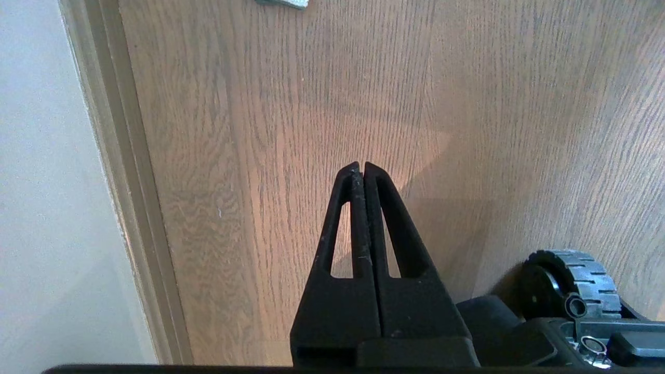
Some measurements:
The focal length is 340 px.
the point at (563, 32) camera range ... 406 millimeters
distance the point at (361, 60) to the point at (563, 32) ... 247 millimeters
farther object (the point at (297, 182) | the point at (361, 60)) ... the point at (297, 182)
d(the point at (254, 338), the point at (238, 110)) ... 414 millimeters
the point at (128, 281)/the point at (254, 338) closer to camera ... the point at (128, 281)
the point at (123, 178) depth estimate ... 418 millimeters
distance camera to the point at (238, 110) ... 445 millimeters
